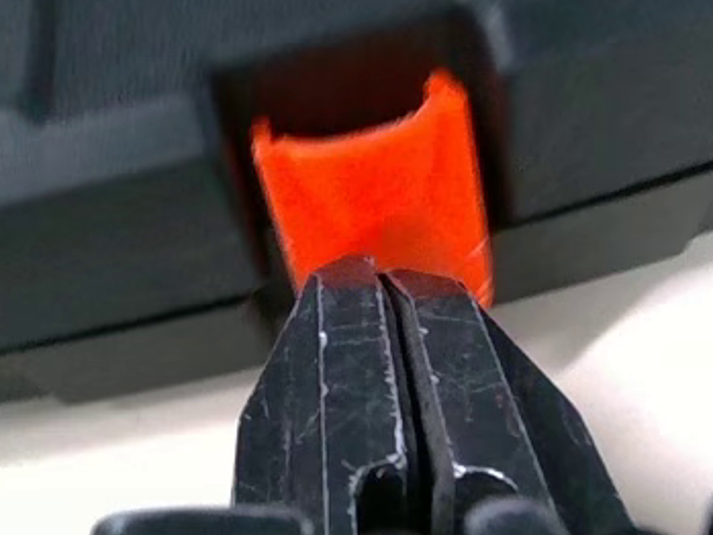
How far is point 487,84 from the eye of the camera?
0.105 meters

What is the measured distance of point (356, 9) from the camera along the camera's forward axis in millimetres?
106

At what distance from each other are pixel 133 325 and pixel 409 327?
5.2 cm

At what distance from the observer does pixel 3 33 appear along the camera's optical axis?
0.113m

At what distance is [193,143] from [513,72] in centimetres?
4.1

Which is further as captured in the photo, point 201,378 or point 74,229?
point 201,378

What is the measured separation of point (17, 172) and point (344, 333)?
51mm

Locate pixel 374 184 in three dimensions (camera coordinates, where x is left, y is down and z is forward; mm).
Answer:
(-2, -11, 106)

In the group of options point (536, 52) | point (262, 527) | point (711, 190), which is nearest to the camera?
point (262, 527)

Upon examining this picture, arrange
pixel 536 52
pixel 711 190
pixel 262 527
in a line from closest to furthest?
pixel 262 527 → pixel 536 52 → pixel 711 190

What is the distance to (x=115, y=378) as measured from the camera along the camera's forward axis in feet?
0.439

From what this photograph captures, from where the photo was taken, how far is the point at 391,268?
0.112 m

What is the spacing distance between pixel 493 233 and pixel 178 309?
0.049 m

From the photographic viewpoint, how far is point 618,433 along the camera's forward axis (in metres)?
0.130

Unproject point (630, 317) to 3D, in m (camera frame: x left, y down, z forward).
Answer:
(-0.047, 0.009, 0.142)

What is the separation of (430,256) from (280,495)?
0.187ft

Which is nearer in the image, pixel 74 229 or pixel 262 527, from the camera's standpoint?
pixel 262 527

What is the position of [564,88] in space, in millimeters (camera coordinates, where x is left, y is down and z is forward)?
(-27, -23, 105)

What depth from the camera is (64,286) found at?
11.3cm

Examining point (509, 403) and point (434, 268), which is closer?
point (509, 403)

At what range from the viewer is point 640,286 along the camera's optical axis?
14.6 centimetres

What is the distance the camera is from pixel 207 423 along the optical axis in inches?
5.40

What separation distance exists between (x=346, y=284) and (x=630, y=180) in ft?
0.157
